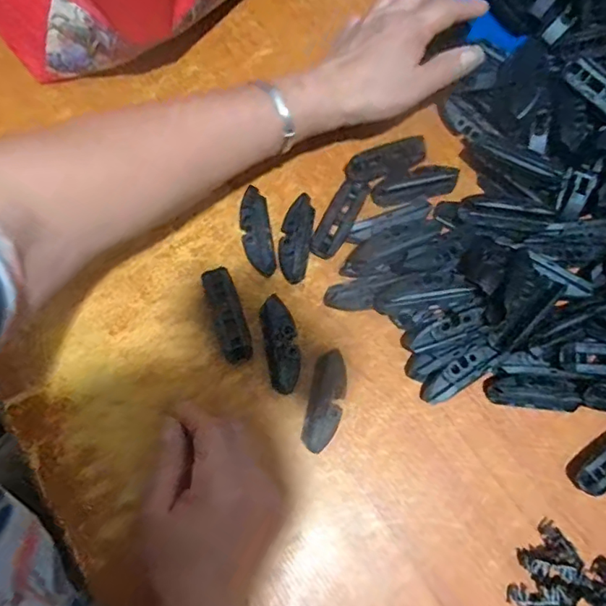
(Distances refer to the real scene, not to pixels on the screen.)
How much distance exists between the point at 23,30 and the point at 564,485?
539 mm

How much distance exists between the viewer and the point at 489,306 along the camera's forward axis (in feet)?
1.19

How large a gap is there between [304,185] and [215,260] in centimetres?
9.7

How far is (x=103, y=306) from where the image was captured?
0.39 m

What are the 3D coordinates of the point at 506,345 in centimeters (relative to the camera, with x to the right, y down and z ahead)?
(14.7, 3.1, 37.0)

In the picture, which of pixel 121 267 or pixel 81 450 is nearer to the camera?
pixel 81 450

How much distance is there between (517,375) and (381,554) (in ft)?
0.52

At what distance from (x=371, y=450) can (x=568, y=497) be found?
14.3 cm

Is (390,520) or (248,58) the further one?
(248,58)

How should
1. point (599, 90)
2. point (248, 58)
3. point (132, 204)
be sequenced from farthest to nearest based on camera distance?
point (248, 58) → point (599, 90) → point (132, 204)

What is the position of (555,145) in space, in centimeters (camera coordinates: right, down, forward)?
(19.6, -12.2, 39.9)

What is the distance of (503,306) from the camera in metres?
0.36

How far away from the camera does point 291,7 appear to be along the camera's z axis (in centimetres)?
47.5

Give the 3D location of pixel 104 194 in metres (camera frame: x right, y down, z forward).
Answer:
(-0.111, -0.061, 0.287)

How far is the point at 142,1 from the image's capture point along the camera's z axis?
0.39 metres

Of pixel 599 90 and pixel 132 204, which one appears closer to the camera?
pixel 132 204

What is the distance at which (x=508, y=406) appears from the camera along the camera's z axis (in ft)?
1.25

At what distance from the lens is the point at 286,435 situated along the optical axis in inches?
14.43

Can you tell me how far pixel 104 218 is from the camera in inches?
11.44

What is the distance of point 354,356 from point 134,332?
0.546 feet

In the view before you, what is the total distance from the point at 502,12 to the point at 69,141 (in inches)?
15.24

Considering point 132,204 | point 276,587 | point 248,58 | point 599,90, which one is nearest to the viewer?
point 132,204

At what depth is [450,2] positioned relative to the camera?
0.41 m
